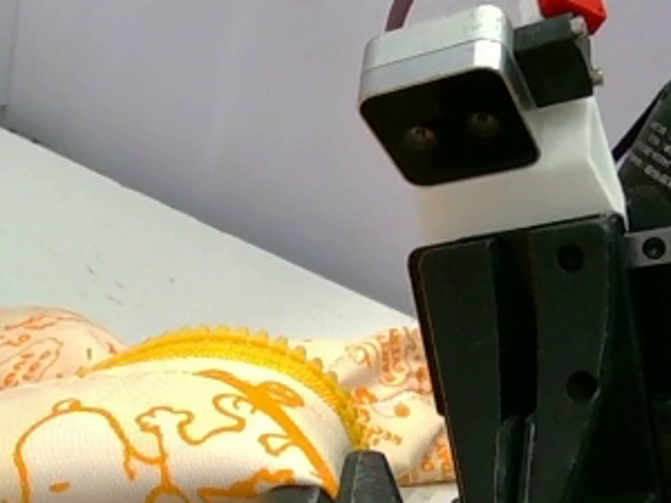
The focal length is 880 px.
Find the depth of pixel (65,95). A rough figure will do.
0.92 metres, roughly.
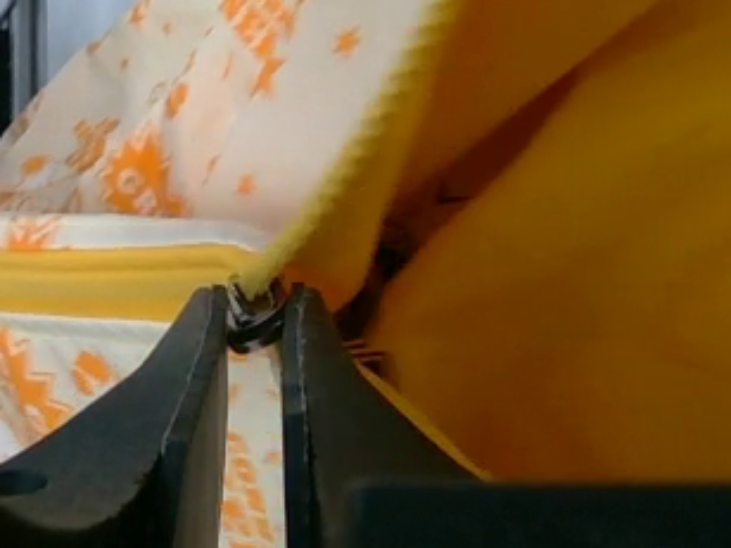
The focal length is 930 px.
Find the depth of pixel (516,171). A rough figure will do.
0.22 metres, roughly.
